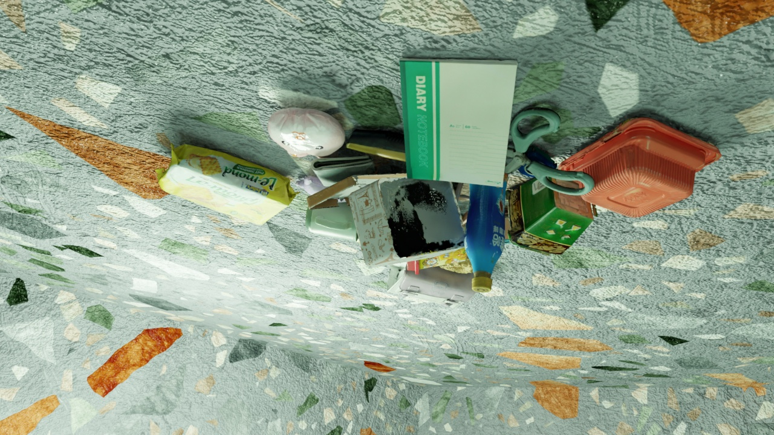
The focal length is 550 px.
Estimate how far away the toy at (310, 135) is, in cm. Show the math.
Endpoints: (267, 131), (344, 131)
Actual span ~ 12.3 cm
Apparent span = 344 - 267 = 77 px
Depth = focal length * actual span / apparent span = 550 * 12.3 / 77 = 87.9 cm
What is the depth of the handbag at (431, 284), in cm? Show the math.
Endpoints: (393, 282), (475, 293)
Actual span ~ 20.9 cm
Apparent span = sqrt((475 - 393)**2 + (293 - 282)**2) = 83 px
Depth = focal length * actual span / apparent span = 550 * 20.9 / 83 = 138.5 cm
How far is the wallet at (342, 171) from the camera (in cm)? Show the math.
Endpoints: (315, 174), (370, 158)
Actual span ~ 9.9 cm
Apparent span = sqrt((370 - 315)**2 + (174 - 158)**2) = 57 px
Depth = focal length * actual span / apparent span = 550 * 9.9 / 57 = 95.5 cm
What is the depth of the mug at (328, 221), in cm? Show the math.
Endpoints: (306, 221), (354, 221)
Actual span ~ 9.6 cm
Apparent span = 354 - 306 = 48 px
Depth = focal length * actual span / apparent span = 550 * 9.6 / 48 = 110.0 cm
